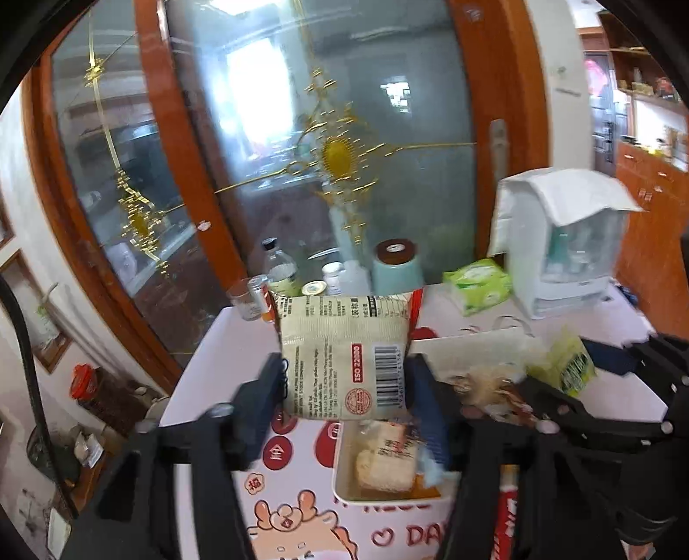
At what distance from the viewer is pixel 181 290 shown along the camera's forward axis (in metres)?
0.81

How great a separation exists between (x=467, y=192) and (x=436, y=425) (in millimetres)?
586

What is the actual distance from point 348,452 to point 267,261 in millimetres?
417

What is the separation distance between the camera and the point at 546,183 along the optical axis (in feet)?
1.06

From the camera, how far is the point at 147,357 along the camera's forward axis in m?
0.99

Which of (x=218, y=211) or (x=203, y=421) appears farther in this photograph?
(x=218, y=211)

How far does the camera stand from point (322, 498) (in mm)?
289

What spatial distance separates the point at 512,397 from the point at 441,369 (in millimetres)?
150

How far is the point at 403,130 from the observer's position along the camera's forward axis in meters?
0.48

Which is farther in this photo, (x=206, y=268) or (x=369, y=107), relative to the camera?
(x=206, y=268)

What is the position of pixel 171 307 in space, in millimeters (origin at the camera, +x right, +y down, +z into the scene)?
(-654, 98, 861)

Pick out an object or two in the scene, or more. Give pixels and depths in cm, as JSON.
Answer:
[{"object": "beige snack packet", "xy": [344, 344], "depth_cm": 11.0}]

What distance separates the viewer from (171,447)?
55 mm

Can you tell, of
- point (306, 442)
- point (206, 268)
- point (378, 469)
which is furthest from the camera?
point (206, 268)

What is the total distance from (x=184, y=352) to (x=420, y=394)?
1.22 metres

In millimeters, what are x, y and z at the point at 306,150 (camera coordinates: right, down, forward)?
(-79, -270, 508)

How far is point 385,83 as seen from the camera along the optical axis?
1.387 ft

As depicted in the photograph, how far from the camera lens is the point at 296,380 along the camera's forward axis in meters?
0.10
